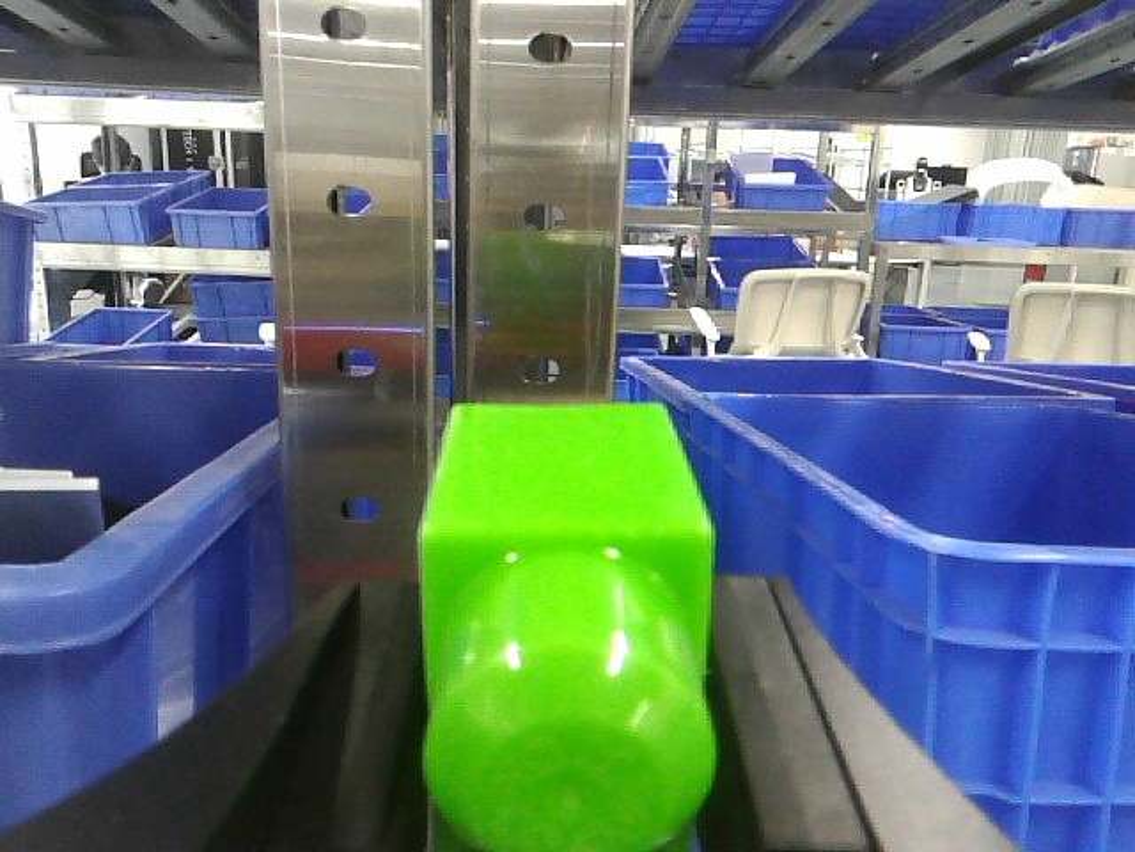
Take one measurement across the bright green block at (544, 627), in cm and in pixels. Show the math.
Physical size: about 3.1 cm
Endpoints: (423, 628), (710, 626)
Size in pixels = sqrt((710 - 423)^2 + (628 - 626)^2) = 287 px
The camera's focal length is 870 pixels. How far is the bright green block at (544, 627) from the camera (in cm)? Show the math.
Depth = focal length * physical size / size in pixels = 870 * 3.1 / 287 = 9.4 cm
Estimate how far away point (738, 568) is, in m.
0.469
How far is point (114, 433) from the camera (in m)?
0.646
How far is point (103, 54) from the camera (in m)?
0.916
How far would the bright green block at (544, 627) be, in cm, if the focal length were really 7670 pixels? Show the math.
Depth = focal length * physical size / size in pixels = 7670 * 3.1 / 287 = 82.8 cm
